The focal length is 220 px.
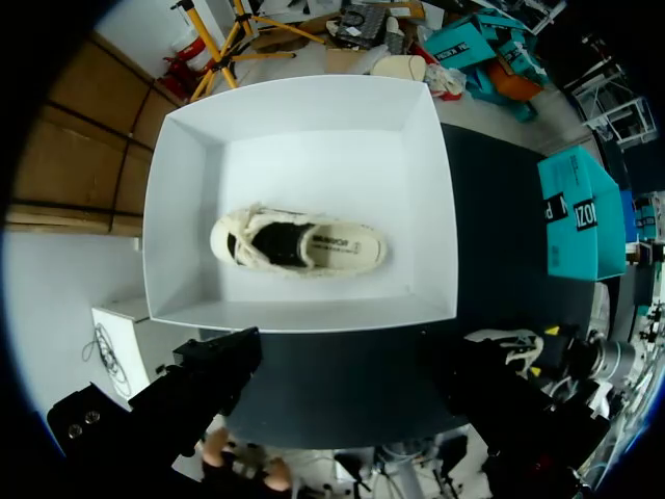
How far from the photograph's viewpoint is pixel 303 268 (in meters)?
0.275

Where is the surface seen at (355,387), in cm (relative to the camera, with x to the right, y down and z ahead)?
(3.2, 23.9, 34.7)

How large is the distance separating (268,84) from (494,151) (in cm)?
44.7

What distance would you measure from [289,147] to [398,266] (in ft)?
0.895

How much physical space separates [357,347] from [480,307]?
0.803ft

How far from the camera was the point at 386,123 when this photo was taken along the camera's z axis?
1.040 ft

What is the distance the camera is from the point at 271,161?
1.115ft

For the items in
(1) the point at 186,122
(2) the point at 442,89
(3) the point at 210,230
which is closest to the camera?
(1) the point at 186,122

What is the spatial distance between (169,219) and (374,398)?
1.524 feet

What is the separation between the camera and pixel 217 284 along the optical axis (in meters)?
0.343

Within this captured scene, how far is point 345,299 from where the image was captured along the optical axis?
1.117ft

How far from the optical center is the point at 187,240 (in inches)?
11.99

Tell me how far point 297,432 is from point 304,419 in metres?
0.052

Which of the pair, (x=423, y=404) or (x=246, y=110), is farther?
(x=423, y=404)

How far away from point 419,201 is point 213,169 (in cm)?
36.1

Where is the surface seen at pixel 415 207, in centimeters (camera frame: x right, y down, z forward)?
(11.8, -7.3, 31.7)

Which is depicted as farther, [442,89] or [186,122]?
[442,89]

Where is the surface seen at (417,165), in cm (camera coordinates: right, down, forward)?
(11.6, -13.1, 28.9)

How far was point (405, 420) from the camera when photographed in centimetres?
34.9

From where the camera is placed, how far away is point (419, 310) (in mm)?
250

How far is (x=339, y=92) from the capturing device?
0.773ft

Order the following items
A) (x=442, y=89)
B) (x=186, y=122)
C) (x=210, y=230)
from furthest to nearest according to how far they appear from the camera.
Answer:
(x=442, y=89)
(x=210, y=230)
(x=186, y=122)
